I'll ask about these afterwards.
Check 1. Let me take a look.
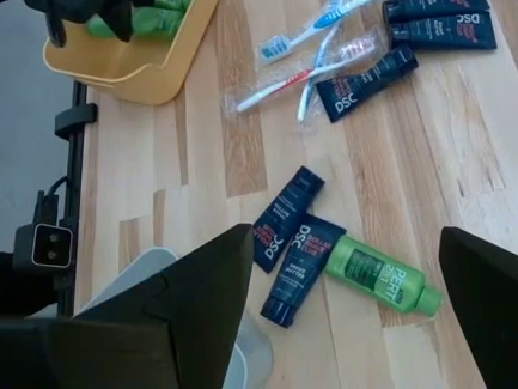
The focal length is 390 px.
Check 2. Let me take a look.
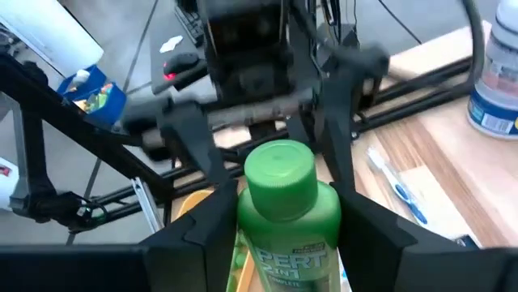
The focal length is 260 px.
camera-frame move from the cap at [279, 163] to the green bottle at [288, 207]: 0.2 centimeters to the right, 1.3 centimeters down and 0.2 centimeters back
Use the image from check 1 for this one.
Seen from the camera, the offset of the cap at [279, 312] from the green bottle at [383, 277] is 8.7 centimeters to the left, 3.3 centimeters down and 1.1 centimeters forward.
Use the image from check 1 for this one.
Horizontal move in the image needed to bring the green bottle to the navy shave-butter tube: left.
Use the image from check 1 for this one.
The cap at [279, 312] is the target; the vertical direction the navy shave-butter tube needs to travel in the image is down.
